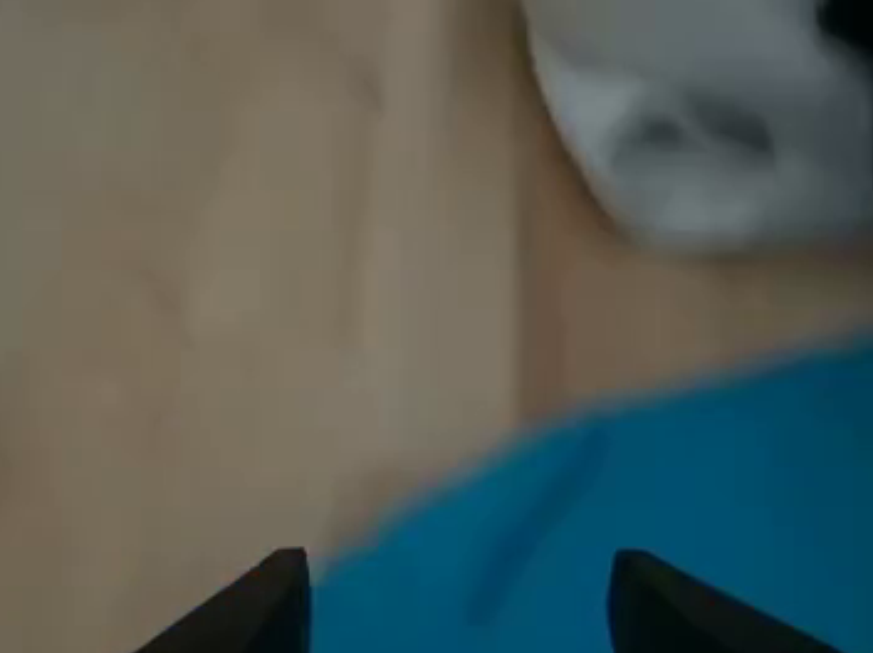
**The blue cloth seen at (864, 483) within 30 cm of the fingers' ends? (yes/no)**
Yes

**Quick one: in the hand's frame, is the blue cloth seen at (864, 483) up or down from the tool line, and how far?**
Down: 3.0 cm

